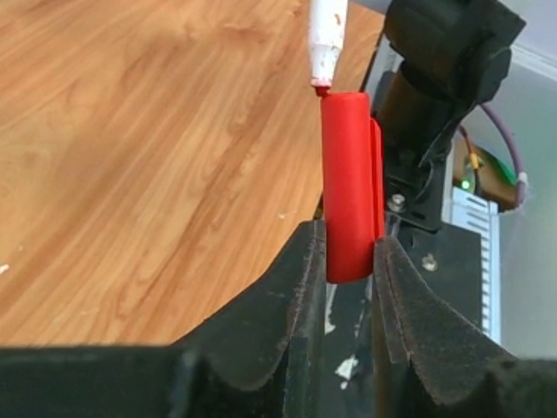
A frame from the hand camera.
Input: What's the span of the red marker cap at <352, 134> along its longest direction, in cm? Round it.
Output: ~4 centimetres
